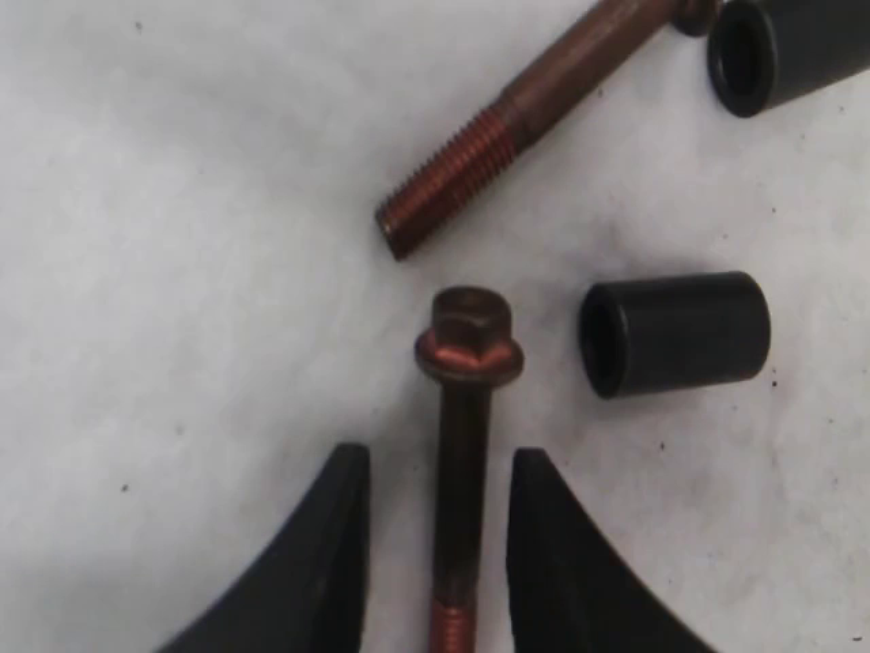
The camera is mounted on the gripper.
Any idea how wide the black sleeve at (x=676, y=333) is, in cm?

Around 1.9 centimetres.

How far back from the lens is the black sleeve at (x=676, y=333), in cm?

Around 11.0 centimetres.

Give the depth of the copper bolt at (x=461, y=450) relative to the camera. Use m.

Around 0.109 metres.

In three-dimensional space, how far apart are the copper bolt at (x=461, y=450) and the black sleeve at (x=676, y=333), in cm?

Around 4.0 centimetres.

